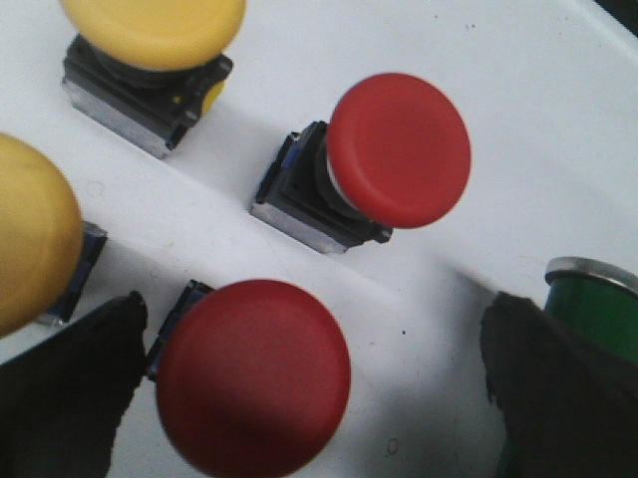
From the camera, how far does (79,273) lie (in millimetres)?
132

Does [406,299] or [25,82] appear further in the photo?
[406,299]

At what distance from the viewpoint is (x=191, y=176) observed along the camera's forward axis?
17.4cm

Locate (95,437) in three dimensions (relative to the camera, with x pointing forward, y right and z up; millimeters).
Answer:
(84, -38, -38)

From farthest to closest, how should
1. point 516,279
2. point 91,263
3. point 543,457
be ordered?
point 516,279 > point 91,263 > point 543,457

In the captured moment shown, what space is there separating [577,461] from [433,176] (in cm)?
6.6

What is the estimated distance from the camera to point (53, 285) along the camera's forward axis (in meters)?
0.088

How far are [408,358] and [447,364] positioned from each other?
18 mm

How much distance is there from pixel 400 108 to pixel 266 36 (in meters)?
0.095

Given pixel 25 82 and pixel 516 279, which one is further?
pixel 516 279

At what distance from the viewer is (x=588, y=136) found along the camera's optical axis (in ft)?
0.810

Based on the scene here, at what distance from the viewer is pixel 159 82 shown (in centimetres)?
12.4

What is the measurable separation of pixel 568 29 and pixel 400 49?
10.4 centimetres

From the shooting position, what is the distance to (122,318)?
9.4 centimetres

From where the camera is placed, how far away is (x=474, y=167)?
0.718ft

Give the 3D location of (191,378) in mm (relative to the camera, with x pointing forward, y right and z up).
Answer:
(91, -24, -30)

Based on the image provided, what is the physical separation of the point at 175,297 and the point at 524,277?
5.91 inches

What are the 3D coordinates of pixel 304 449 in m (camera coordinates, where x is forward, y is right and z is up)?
(0.096, -0.003, -0.046)

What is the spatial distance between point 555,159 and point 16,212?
8.89 inches

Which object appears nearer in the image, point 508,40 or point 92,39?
point 92,39

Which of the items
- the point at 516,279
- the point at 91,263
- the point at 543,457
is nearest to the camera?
the point at 543,457

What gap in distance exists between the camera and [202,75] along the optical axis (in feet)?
0.458

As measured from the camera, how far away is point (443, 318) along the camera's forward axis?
0.202 metres
